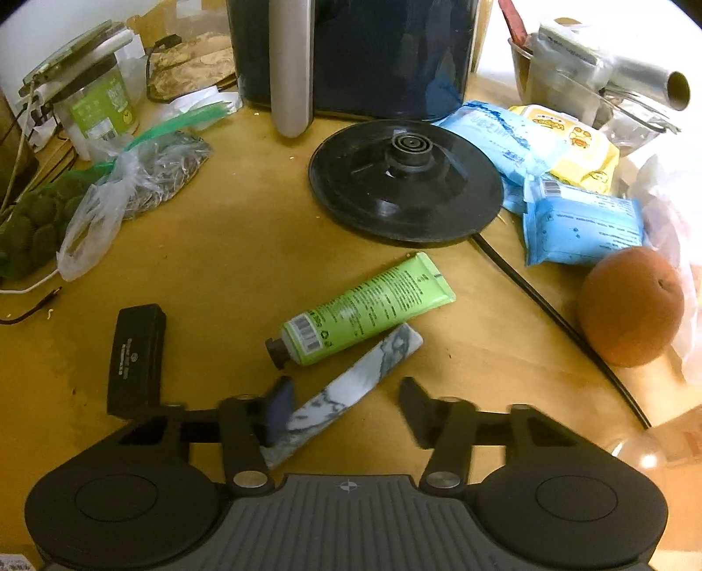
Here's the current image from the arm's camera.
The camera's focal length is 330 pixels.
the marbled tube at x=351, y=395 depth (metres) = 0.16
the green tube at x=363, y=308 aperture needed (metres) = 0.03
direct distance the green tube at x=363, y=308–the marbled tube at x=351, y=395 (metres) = 0.05
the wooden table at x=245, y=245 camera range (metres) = 0.22
